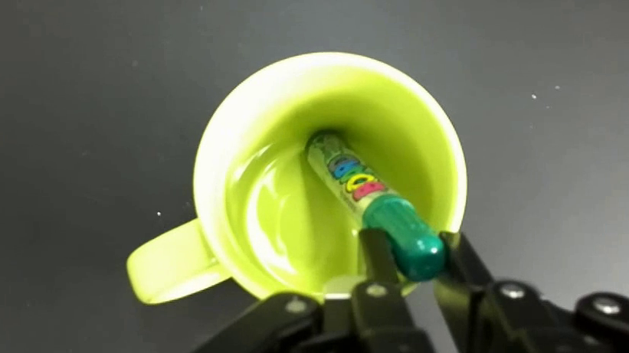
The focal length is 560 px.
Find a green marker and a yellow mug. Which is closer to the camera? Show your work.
Green marker: at (407, 226), depth: about 16.3 cm
Yellow mug: at (273, 90), depth: about 20.0 cm
Compare the depths: 16.3 < 20.0
Closer to the camera: green marker
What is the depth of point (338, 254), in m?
0.258
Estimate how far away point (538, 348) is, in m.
0.099
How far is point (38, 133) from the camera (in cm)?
27.6
